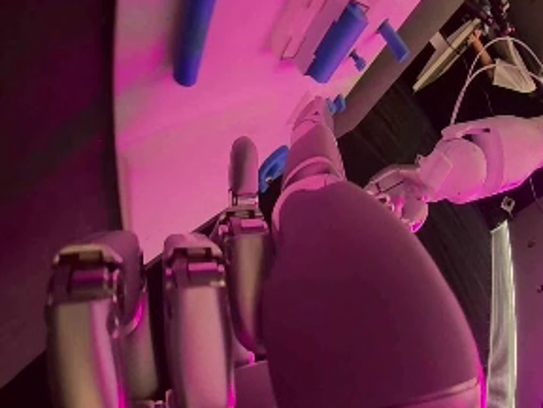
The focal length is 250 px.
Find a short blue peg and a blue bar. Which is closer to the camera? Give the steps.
Short blue peg: pixel (195, 21), depth: about 9.3 cm
Blue bar: pixel (338, 40), depth: about 17.7 cm
Depths: 9.3 < 17.7
Answer: short blue peg
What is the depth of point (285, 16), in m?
0.151
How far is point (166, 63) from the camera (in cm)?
11.5
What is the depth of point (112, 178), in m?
0.150
